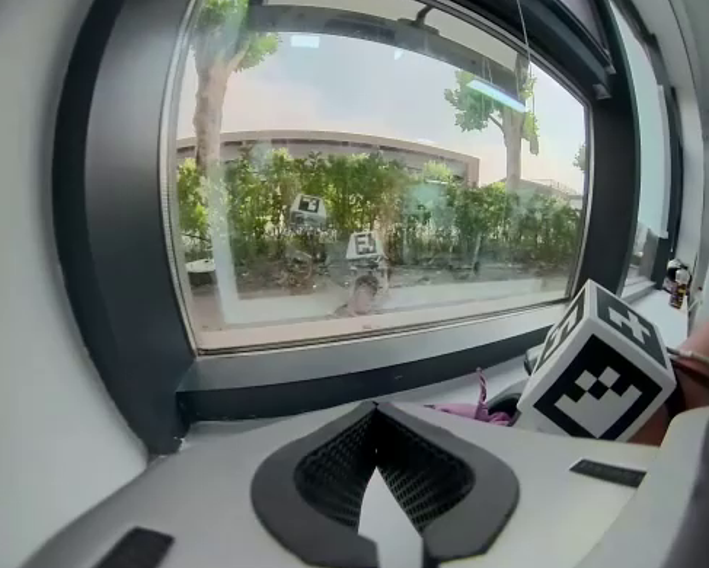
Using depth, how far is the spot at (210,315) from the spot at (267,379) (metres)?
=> I get 0.133 metres.
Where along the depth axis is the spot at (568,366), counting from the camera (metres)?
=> Maybe 0.071 metres.
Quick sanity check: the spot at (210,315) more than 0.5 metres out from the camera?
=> no
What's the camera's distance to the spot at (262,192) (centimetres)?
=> Roughly 26.1 centimetres from the viewpoint.
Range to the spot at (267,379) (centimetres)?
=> It's 22.9 centimetres away.
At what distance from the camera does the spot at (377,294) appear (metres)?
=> 0.337 metres or so.
